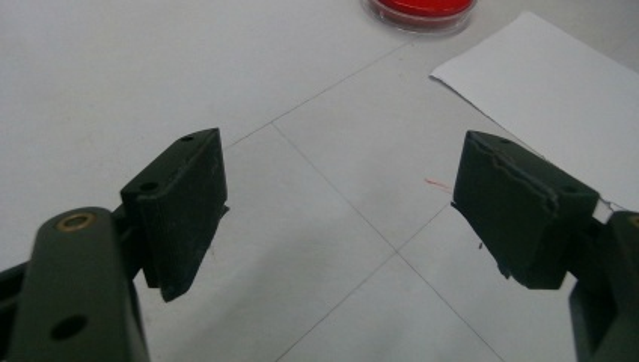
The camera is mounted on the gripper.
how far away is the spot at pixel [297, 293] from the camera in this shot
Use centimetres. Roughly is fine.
Its depth is about 13 cm.

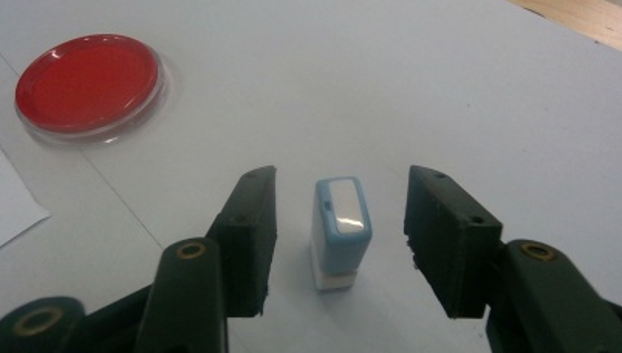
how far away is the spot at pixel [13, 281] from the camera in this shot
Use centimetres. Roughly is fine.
Its depth is about 15 cm.

